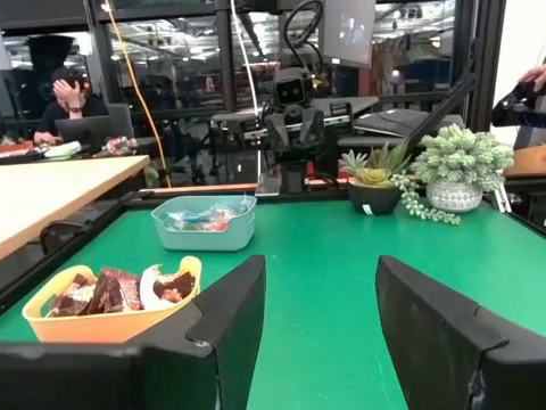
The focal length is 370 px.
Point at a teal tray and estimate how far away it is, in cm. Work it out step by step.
Location: (229, 240)
Opposite edges: (155, 223), (254, 223)
Size in pixels = 254 - 155 = 99 px
True size ≈ 14.8 cm
Depth = focal length × true size / size in pixels = 370 × 14.8 / 99 = 55.3 cm
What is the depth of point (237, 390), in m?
0.07
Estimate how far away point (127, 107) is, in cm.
256.2
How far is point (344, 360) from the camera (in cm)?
33.2
